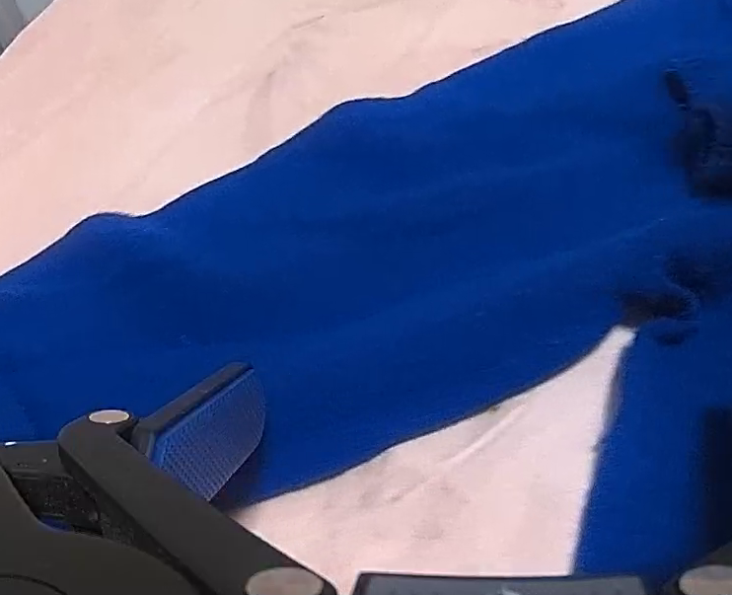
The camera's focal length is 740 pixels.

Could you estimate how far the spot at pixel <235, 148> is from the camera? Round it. ~23 cm.
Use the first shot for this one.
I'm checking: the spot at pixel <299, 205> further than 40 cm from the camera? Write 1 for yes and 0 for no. 0
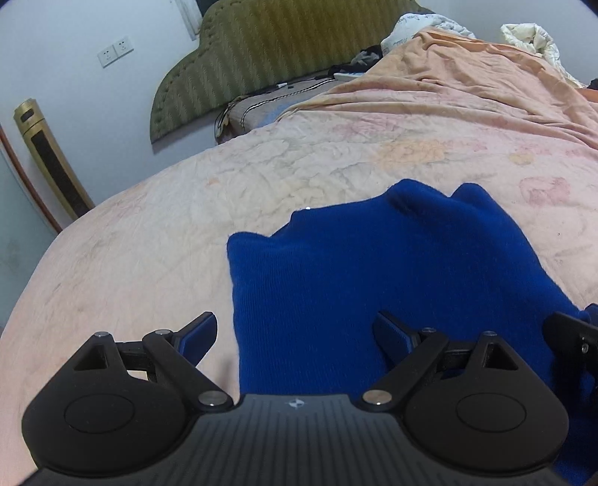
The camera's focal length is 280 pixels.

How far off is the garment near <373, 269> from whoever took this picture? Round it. ~18 cm.
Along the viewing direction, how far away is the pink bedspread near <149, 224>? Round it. ~39 cm.
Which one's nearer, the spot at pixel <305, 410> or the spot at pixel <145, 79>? The spot at pixel <305, 410>.
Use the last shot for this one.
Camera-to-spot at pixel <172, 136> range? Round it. ~119 cm.
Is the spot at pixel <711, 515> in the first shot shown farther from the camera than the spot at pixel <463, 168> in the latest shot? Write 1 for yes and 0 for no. 0
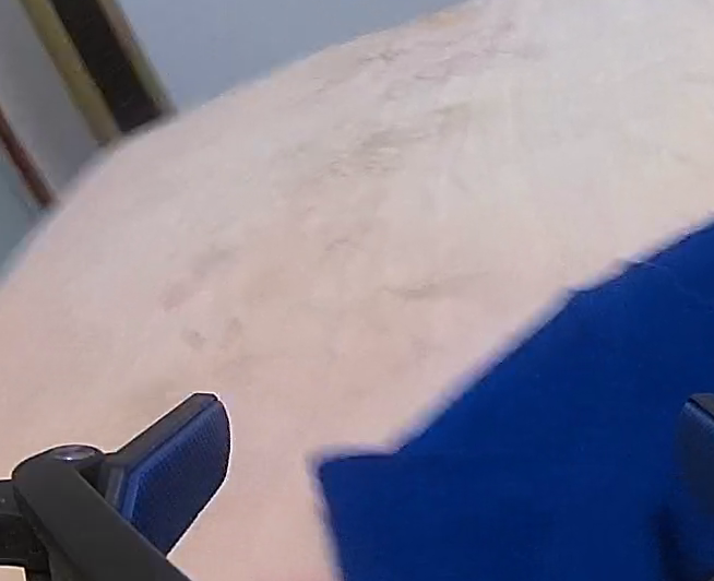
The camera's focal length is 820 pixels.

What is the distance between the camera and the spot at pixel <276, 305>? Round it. ~33 cm.
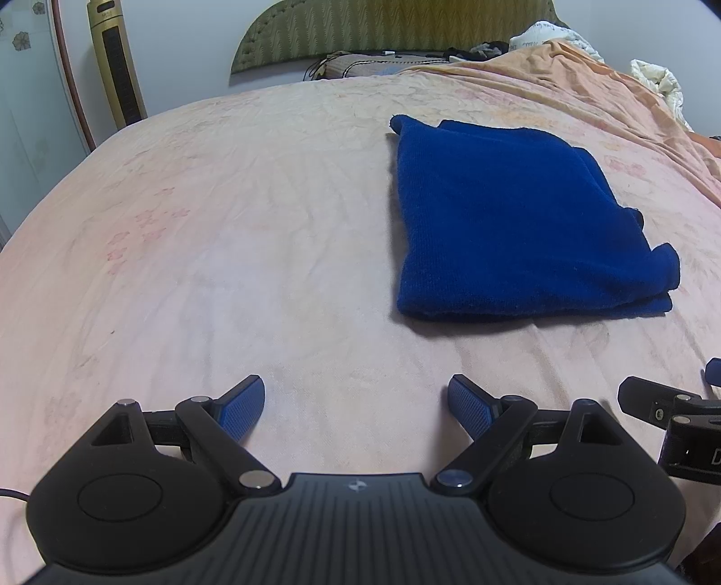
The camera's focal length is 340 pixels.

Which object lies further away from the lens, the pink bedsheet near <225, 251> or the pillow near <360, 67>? The pillow.
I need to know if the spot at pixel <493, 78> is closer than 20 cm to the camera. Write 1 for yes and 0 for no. 0
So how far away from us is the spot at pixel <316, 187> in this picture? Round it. ~28 cm.
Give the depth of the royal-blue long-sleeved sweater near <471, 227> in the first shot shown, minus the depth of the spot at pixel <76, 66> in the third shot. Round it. -94 cm.
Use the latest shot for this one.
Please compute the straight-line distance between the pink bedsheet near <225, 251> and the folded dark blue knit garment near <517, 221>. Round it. ~21 cm.
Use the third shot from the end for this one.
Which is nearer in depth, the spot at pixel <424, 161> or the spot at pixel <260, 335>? The spot at pixel <260, 335>.
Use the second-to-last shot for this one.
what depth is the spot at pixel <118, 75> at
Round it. ~114 cm.
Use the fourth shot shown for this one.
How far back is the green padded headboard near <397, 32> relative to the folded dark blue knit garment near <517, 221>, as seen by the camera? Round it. ~98 cm.
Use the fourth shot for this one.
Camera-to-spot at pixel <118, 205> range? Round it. ~30 cm.
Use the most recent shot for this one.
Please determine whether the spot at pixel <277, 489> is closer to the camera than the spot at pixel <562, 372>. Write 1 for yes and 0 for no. 1
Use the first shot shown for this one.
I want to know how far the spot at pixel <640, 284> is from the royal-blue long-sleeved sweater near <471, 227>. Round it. ~5 cm.
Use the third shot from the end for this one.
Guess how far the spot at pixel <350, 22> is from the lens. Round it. ~118 cm.
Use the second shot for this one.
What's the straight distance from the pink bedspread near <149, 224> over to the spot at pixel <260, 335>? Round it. ~32 cm.
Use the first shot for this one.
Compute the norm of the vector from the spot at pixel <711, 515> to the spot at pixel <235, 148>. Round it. ~18 cm.
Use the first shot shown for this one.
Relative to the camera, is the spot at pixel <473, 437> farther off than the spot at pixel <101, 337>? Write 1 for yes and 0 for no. 0
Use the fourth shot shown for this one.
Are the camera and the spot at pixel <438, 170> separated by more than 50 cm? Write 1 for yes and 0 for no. 0
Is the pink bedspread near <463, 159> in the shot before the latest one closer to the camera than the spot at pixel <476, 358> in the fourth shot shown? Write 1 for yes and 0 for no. 0
